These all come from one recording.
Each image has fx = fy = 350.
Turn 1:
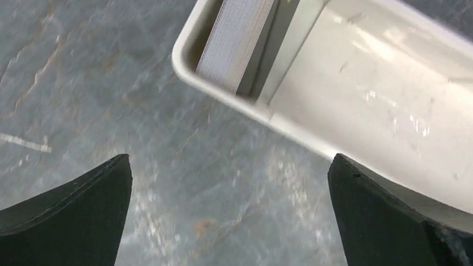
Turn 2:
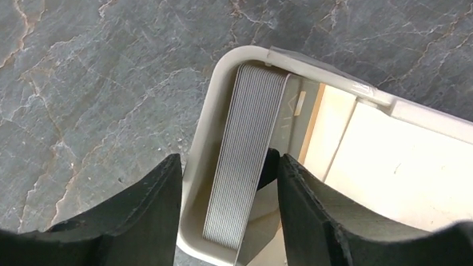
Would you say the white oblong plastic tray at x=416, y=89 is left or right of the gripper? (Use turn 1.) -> Right
